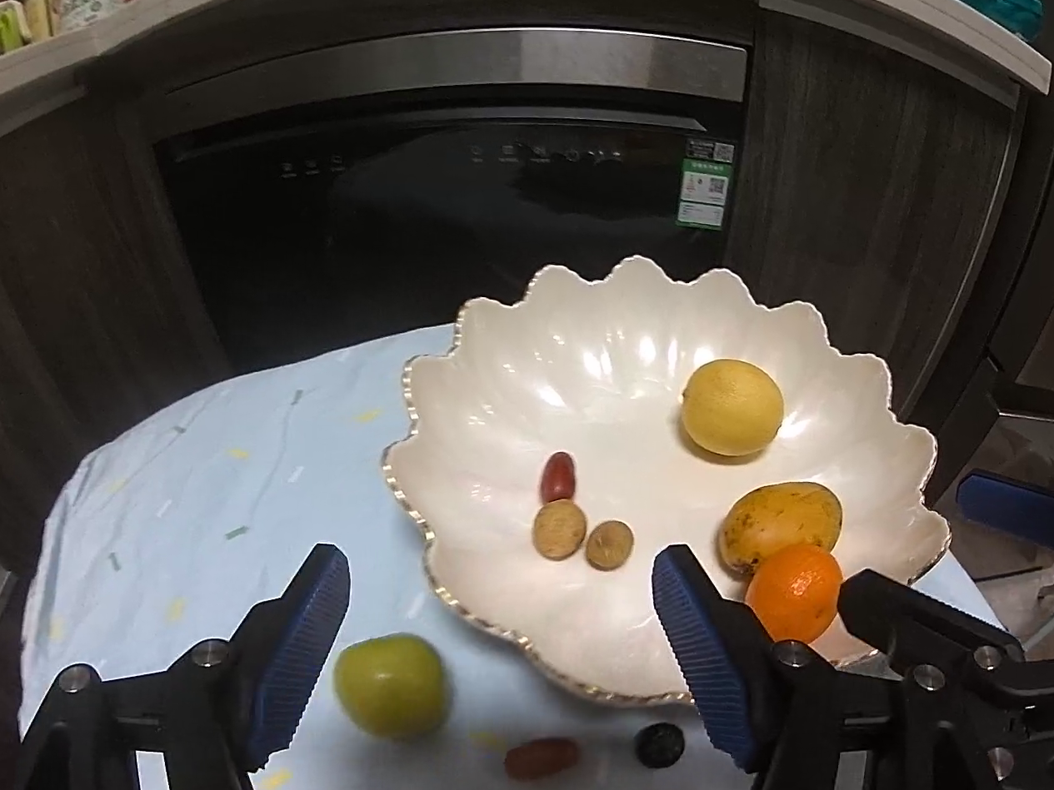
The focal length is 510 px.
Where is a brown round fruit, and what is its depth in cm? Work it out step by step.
Location: (559, 523)
Endpoints: (559, 499), (559, 559)
Apparent span = 559 - 499 = 60 px
True span: about 2.9 cm
Depth = focal length * true span / apparent span = 510 * 2.9 / 60 = 24.6 cm
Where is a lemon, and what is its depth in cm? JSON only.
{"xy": [731, 399], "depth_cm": 25.6}
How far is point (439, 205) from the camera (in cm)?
45.0
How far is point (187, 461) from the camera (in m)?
0.306
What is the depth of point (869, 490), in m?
0.232
